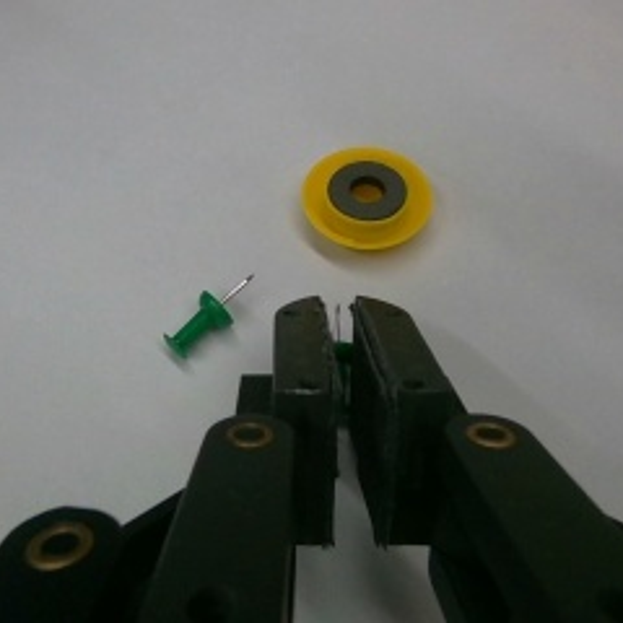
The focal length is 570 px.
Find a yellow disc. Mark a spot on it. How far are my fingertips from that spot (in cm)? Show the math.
Where the fingertips would meet: at (333, 344), depth ~ 11.2 cm
Yellow disc: at (364, 188), depth ~ 12.9 cm
Forward = object depth - fingertip depth = 12.9 - 11.2 = 1.7 cm
Right of the fingertips ~ 0.8 cm
Down from the fingertips ~ -3.5 cm
Straight-line distance = sqrt(forward**2 + right**2 + down**2) = sqrt(1.7**2 + 0.8**2 + (-3.5)**2) = 4.0 cm
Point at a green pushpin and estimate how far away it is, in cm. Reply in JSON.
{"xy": [211, 317], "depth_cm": 11.6}
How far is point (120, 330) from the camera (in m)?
0.12
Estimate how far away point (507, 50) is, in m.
0.16
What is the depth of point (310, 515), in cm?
7.3
